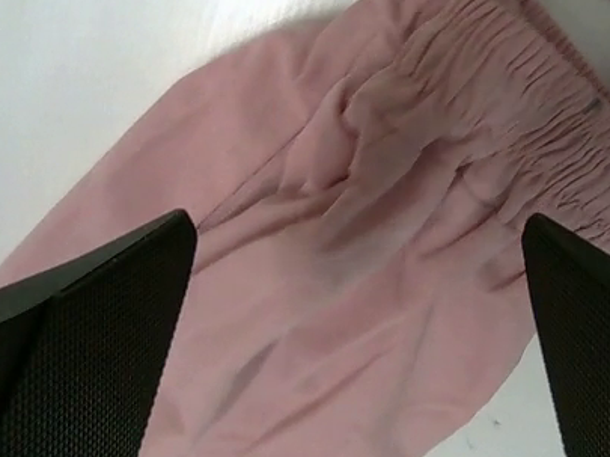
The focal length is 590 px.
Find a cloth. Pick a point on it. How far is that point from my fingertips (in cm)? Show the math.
Where the fingertips would meet: at (356, 225), depth ~ 14.9 cm
Cloth: at (359, 162), depth ~ 22.6 cm
Forward = object depth - fingertip depth = 22.6 - 14.9 = 7.7 cm
Right of the fingertips ~ -0.2 cm
Down from the fingertips ~ -1.6 cm
Straight-line distance = sqrt(forward**2 + right**2 + down**2) = sqrt(7.7**2 + (-0.2)**2 + (-1.6)**2) = 7.9 cm
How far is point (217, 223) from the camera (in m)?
0.253
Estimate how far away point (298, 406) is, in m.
0.274
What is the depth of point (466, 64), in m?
0.212
